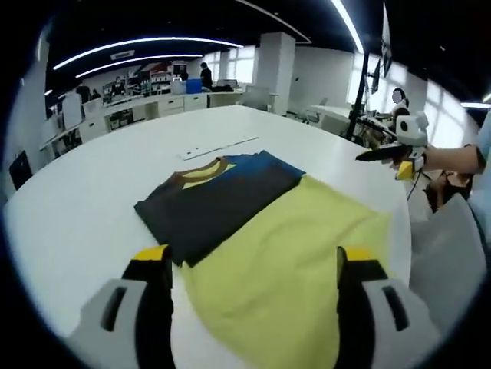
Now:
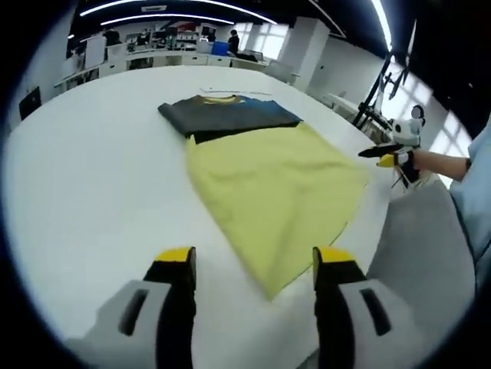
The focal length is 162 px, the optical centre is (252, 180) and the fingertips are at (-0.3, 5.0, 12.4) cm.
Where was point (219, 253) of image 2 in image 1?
out of view
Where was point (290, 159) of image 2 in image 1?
[306, 248]
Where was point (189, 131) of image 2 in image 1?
[180, 258]
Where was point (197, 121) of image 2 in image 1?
[186, 231]
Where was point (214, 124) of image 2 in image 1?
[207, 228]
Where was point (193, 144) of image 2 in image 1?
[188, 270]
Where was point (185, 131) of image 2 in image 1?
[175, 258]
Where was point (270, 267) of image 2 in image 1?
out of view
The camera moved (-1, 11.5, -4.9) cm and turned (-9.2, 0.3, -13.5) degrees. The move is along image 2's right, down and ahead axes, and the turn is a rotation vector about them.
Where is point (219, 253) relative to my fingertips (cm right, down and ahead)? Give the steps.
Same point in image 1: out of view, so can't triangulate
Depth ≈ 13.8 cm
Right of the camera ≈ -3.1 cm
Down from the camera ≈ 6.8 cm
Offset = (right, down, depth) − fingertips = (-3.1, 6.8, 13.8) − (-0.3, 5.0, 12.4) = (-2.8, 1.8, 1.4) cm
If I closed now, would that point be between the fingertips? maybe
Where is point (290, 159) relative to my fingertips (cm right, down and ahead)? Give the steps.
Same point in image 1: (306, 248)
Lens distortion: too large to triangulate
Depth ≈ 27.4 cm
Right of the camera = (x − centre x) × depth / focal length = (290 − 252) × 27.4 / 162 = 6.4 cm
Down from the camera = (y − centre y) × depth / focal length = (159 − 180) × 27.4 / 162 = -3.6 cm
Offset = (right, down, depth) − fingertips = (6.4, -3.6, 27.4) − (-0.3, 5.0, 12.4) = (6.7, -8.6, 15.0) cm
If I closed now, would that point be between the fingertips? no
